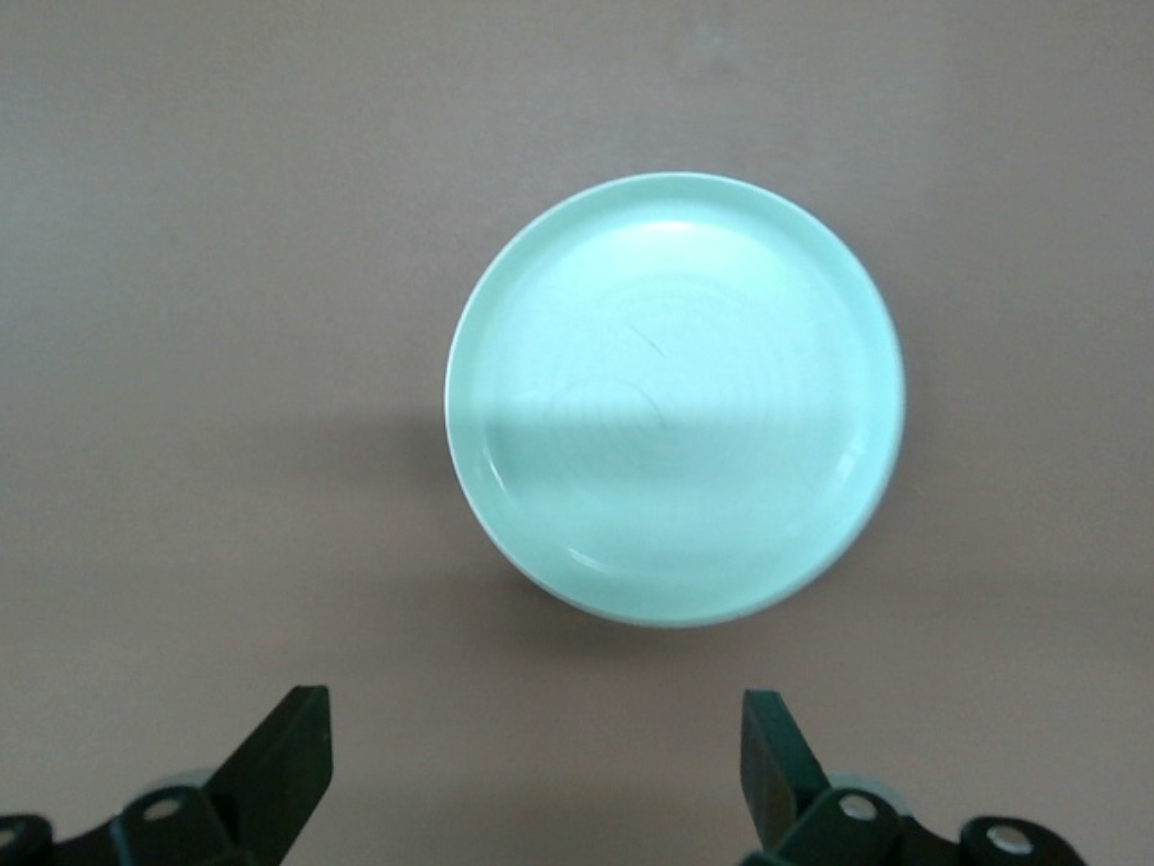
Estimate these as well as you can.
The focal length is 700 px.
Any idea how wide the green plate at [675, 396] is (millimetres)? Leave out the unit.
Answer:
187
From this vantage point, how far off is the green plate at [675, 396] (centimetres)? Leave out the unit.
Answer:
29.7
